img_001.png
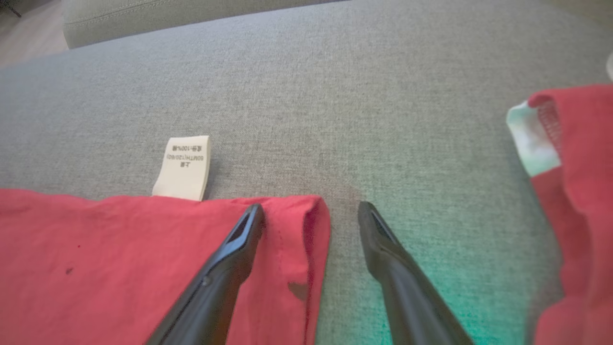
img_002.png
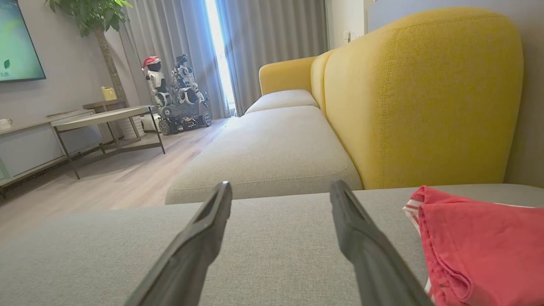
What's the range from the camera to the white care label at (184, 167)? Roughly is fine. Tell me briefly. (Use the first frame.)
Depth: 12 cm.
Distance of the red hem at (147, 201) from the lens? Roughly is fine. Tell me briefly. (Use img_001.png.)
Estimated at 11 cm.
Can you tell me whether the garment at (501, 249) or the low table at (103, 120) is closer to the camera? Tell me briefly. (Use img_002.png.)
The garment.
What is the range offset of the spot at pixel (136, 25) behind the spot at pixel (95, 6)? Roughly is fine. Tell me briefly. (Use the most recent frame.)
Something like 84 cm.
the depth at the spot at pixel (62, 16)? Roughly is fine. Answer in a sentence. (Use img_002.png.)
The depth is 260 cm.
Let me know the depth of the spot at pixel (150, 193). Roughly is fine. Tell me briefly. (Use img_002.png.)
151 cm from the camera.
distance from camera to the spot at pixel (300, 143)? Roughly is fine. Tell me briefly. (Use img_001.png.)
Somewhere near 12 cm.
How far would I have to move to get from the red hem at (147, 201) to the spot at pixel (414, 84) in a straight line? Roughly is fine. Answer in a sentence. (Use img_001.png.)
It's about 15 cm.
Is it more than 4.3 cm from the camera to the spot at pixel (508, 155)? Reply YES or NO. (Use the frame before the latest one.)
YES
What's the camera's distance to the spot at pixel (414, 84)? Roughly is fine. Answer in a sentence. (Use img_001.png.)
The camera is 13 cm from the spot at pixel (414, 84).
